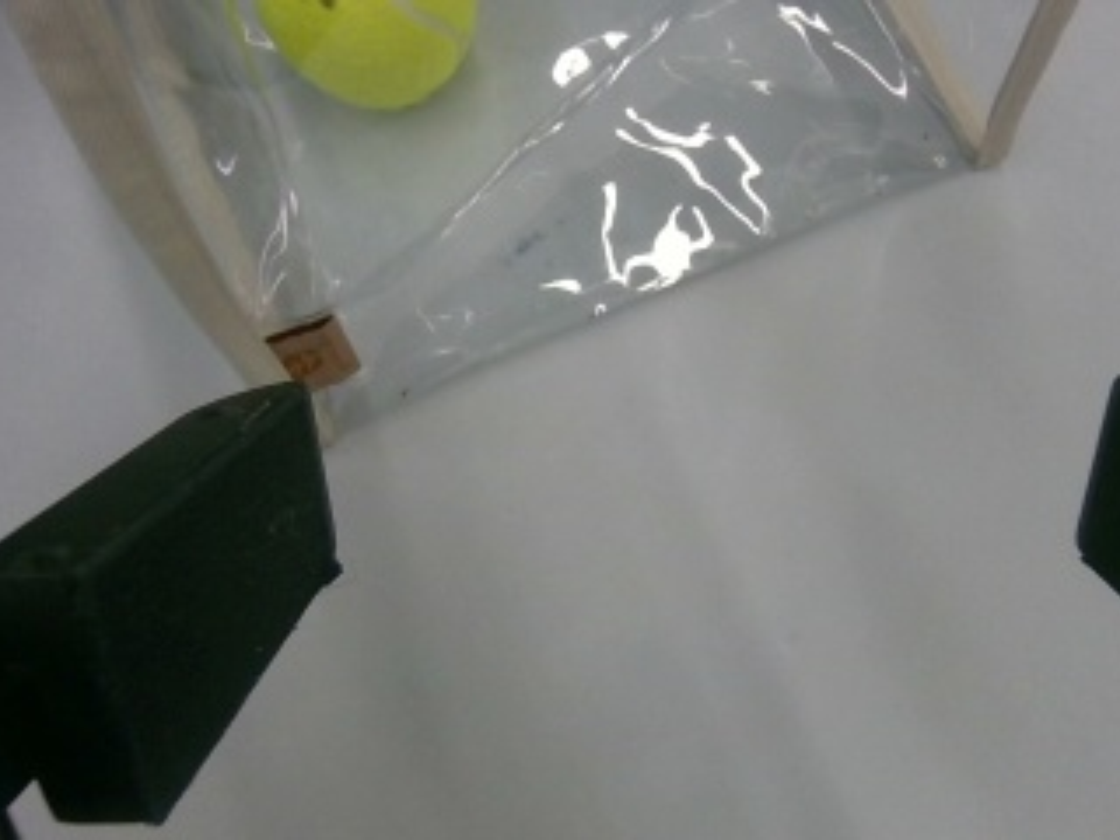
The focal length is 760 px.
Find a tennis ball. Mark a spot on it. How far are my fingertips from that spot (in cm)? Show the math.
Where the fingertips would meet: pixel (709, 463), depth ≈ 11.2 cm
Tennis ball: pixel (376, 50), depth ≈ 23.3 cm
Forward = object depth − fingertip depth = 23.3 − 11.2 = 12.1 cm
Right of the fingertips ≈ -9.3 cm
Down from the fingertips ≈ -12.0 cm
Straight-line distance = √(forward² + right² + down²) = √(12.1² + (-9.3)² + (-12.0)²) = 19.4 cm
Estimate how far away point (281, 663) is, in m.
0.22
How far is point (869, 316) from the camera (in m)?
0.25
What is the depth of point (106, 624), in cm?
5.6
